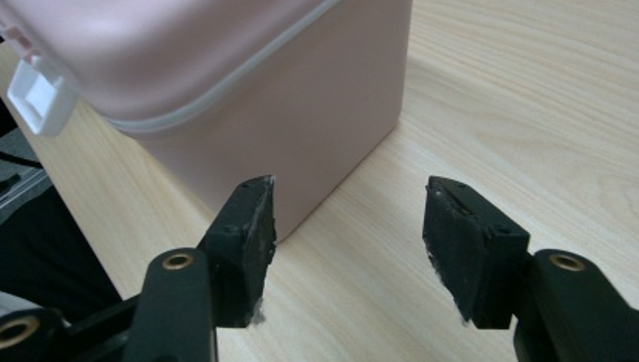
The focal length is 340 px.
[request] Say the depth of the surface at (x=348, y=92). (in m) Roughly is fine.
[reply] 0.16 meters.
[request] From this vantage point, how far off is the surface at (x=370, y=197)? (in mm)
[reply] That's 221 millimeters.
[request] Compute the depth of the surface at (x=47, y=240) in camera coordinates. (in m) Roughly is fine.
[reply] 0.33 meters, roughly.
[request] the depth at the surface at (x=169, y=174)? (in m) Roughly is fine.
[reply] Estimated at 0.26 meters.
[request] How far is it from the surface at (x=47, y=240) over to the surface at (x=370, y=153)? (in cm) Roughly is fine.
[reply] approx 32 centimeters
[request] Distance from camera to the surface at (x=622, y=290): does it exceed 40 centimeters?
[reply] No
